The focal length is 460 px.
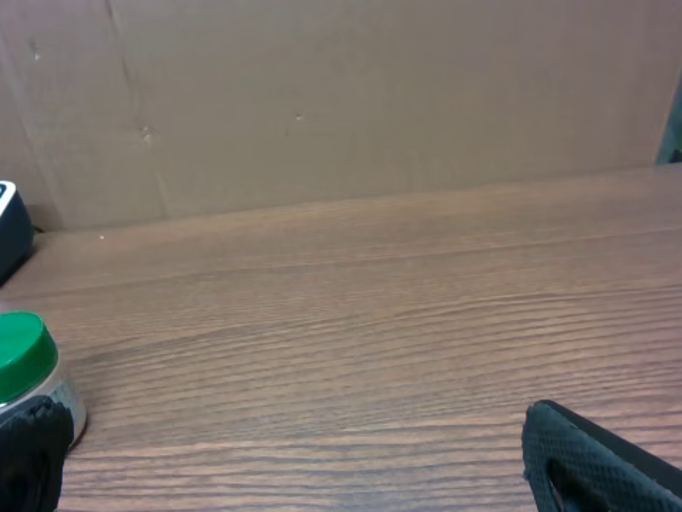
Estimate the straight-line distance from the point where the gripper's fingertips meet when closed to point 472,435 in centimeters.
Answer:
22.8

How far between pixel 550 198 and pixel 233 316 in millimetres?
409

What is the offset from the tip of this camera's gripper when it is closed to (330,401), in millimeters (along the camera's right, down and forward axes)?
(0, 66, 225)

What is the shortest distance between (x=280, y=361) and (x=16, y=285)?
34.7 cm

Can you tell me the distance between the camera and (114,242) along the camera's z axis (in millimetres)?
564

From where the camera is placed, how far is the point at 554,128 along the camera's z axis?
2.017 ft

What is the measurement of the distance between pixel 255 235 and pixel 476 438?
350mm

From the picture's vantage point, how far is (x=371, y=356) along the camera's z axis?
0.357m

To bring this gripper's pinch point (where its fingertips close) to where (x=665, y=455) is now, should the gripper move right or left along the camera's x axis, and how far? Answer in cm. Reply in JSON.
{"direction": "right", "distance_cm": 19.0}

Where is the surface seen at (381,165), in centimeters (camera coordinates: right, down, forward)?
(5.2, -11.9, 61.2)

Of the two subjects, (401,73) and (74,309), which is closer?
(74,309)

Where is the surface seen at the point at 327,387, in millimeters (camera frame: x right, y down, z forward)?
(-10, 94, 331)

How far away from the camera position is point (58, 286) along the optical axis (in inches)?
18.81

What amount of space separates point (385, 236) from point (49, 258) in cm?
40.9

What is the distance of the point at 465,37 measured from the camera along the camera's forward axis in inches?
21.55

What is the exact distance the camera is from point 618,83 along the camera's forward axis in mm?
596

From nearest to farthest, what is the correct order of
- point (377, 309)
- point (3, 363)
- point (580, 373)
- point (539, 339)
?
point (3, 363) → point (580, 373) → point (539, 339) → point (377, 309)

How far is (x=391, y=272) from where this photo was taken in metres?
0.458

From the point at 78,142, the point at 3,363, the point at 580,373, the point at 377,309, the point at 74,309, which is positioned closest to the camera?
the point at 3,363

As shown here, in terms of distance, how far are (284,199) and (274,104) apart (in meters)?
0.126

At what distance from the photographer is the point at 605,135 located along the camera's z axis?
0.627 m

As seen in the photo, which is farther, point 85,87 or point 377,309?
point 85,87

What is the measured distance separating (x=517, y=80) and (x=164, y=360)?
0.515m

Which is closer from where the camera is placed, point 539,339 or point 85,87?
point 539,339

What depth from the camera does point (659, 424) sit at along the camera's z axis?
291 mm

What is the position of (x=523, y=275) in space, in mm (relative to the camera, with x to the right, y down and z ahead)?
(168, 18, 441)

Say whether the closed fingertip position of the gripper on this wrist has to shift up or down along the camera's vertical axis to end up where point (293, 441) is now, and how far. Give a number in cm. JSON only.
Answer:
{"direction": "down", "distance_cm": 8.4}
